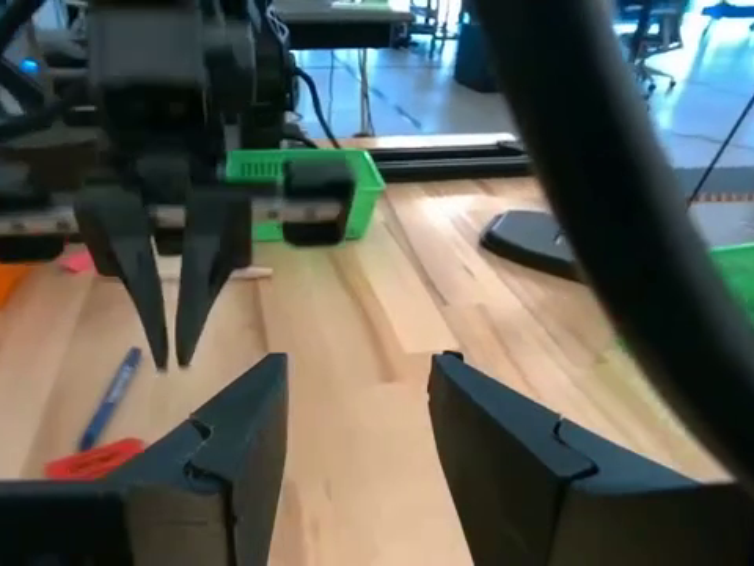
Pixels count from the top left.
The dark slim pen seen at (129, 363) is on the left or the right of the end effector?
For the dark slim pen seen at (129, 363), it's left.
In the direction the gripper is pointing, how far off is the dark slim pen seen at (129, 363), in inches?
Still 8.0 inches.
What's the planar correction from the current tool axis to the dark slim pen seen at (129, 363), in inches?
To center the dark slim pen seen at (129, 363) on the tool axis, the gripper moves 5.3 inches to the left and 4.4 inches down.
